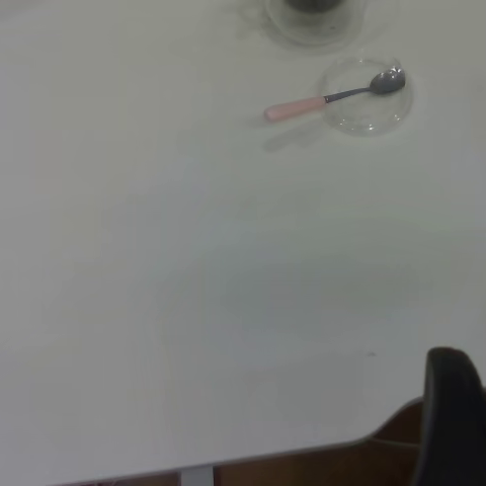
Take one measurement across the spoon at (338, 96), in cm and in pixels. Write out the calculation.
Physical span ≈ 13.5 cm
Endpoints: (268, 120), (405, 75)
Apparent span = √((405 − 268)² + (120 − 75)²) = 144 px
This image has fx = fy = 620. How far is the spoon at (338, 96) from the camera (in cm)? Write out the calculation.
Depth = focal length × physical span / apparent span = 620 × 13.5 / 144 = 58.1 cm
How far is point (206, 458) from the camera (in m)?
0.446
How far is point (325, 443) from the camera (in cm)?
44.8
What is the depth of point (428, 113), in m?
0.568
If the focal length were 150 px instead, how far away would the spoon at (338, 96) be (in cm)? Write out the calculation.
Depth = focal length × physical span / apparent span = 150 × 13.5 / 144 = 14.1 cm
